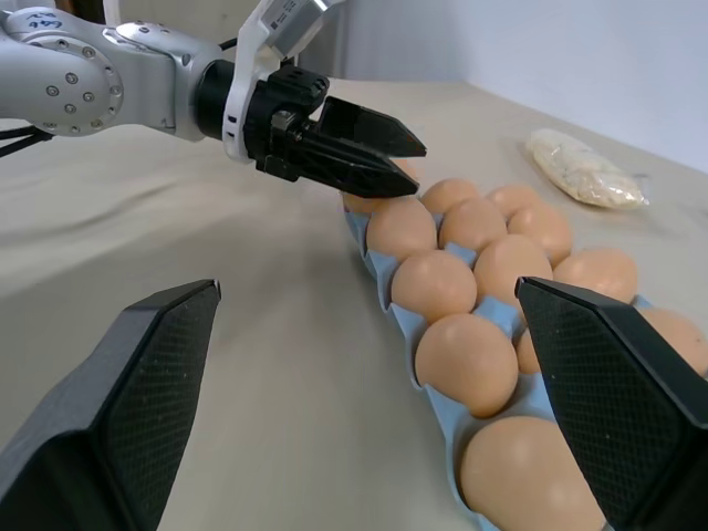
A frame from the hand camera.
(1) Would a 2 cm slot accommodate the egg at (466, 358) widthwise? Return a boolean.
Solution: false
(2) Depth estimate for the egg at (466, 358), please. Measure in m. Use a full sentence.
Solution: The range from the camera to the egg at (466, 358) is 0.171 m.
